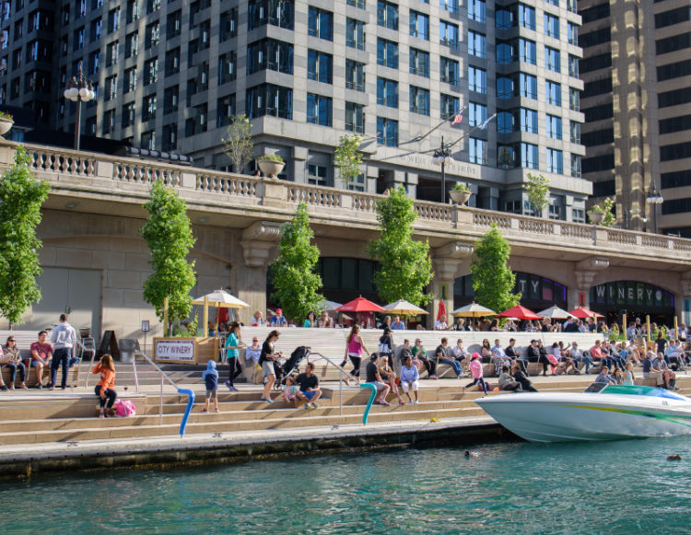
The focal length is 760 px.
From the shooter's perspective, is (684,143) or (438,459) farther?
(684,143)

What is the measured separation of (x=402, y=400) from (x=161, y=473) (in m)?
7.69

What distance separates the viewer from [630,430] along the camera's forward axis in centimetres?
2130

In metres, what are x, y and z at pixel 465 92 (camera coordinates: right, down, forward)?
(9.20, -13.40, 58.38)

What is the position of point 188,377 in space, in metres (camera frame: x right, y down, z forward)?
(-4.53, 3.19, 22.00)

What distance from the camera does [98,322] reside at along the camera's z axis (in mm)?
29438

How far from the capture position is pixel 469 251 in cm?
3725

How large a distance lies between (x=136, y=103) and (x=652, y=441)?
49.0 m

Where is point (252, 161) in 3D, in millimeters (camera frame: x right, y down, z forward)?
(-5717, -6542, 47094)

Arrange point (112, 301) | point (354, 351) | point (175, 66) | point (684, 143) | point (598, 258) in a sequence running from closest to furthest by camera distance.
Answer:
point (354, 351)
point (112, 301)
point (598, 258)
point (175, 66)
point (684, 143)

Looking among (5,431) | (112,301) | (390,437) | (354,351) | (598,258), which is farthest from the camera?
(598,258)

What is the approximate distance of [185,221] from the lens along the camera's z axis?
86.6ft

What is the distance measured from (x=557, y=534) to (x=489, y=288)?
2408cm

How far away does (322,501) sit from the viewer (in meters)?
13.7

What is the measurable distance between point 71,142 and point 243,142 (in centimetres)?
1193

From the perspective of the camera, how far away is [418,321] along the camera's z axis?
38.6 metres

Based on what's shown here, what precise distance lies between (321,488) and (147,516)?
135 inches

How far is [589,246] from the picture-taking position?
1657 inches

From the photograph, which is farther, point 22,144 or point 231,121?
point 231,121

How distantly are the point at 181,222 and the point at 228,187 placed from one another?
15.3 feet

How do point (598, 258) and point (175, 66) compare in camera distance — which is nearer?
point (598, 258)

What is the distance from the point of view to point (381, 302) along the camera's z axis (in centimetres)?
3797

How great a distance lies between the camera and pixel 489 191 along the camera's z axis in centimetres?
5938
